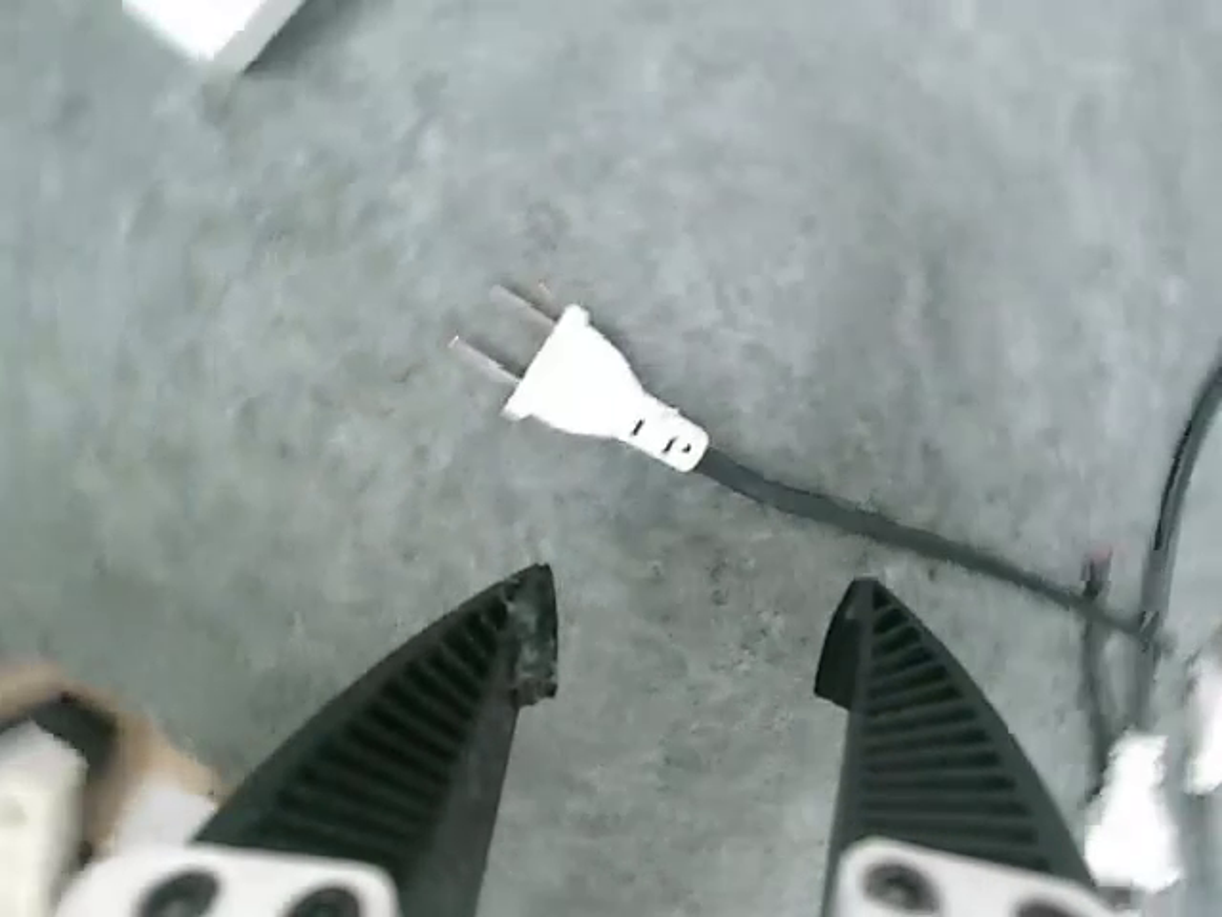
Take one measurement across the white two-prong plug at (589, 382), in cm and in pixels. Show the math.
Actual span: about 2.1 cm
Opposite edges: (546, 425), (620, 353)
Apparent span = sqrt((620 - 546)^2 + (425 - 353)^2) = 103 px
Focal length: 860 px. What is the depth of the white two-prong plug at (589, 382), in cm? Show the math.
Depth = focal length * actual span / apparent span = 860 * 2.1 / 103 = 17.5 cm
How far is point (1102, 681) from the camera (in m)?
0.217
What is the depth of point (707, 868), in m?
0.200
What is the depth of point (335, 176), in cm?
15.4
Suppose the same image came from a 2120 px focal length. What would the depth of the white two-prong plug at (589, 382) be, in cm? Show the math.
Depth = focal length * actual span / apparent span = 2120 * 2.1 / 103 = 43.2 cm
